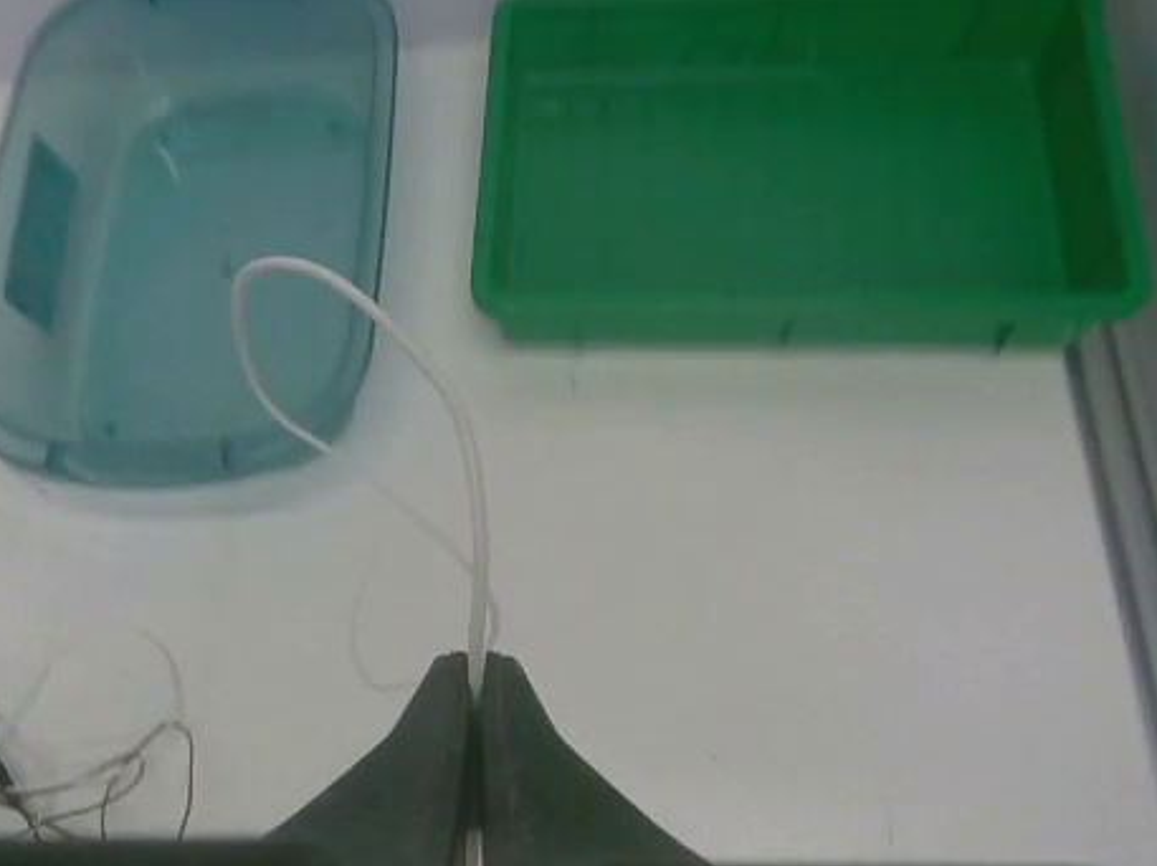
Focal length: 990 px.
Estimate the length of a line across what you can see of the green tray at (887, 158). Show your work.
Actual size: about 39.0 cm
Edges: (483, 179), (1126, 158)
Size in the image = sqrt((1126 - 483)^2 + (179 - 158)^2) = 643 px
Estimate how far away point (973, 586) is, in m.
0.568
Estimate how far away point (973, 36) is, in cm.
67.5
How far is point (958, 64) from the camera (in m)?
0.694
